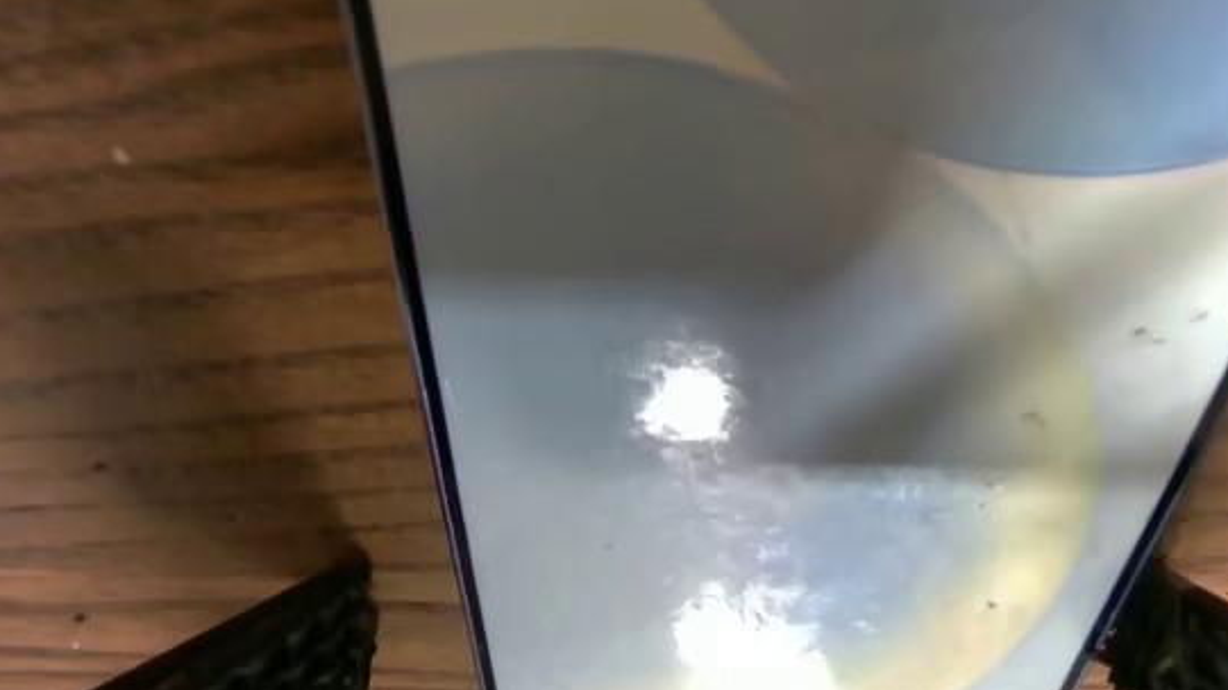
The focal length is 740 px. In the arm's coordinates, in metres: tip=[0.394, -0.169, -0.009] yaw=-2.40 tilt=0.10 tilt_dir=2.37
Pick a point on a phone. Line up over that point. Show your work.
Phone: pixel (856, 205)
Going straight down, the gripper lands at: (712, 604)
Offset right in the picture ≈ 0.013 m
Offset up in the picture ≈ 0.054 m
Picture right, in the arm's axes = (cos(yaw), sin(yaw)) = (cos(-2.40), sin(-2.40)) = (-0.737, -0.675)
Picture up, in the arm's axes = (-sin(yaw), cos(yaw)) = (0.675, -0.737)
Move = offset right × picture right + offset up × picture up = 0.013 × (-0.737, -0.675) + 0.054 × (0.675, -0.737) = (0.027, -0.049) m
Goal = tip + move = (0.394, -0.169) + (0.027, -0.049) = (0.421, -0.218) m
Distance to move = √(0.027² + (-0.049)²) = 0.056 m
Already lined up (within 0.02 m)? 0.056 ≥ 0.02, so no
